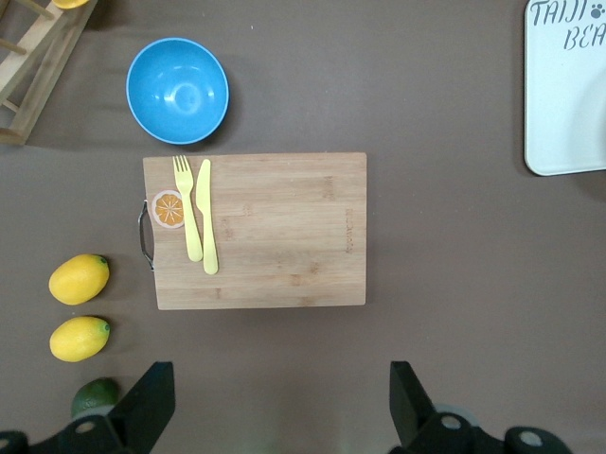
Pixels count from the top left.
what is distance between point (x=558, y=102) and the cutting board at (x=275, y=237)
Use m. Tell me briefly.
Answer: 0.469 m
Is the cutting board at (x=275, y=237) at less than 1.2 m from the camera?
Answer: yes
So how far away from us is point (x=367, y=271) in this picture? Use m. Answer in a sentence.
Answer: The camera is 0.584 m from point (x=367, y=271).
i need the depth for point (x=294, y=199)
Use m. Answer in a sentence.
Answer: That's 0.547 m.
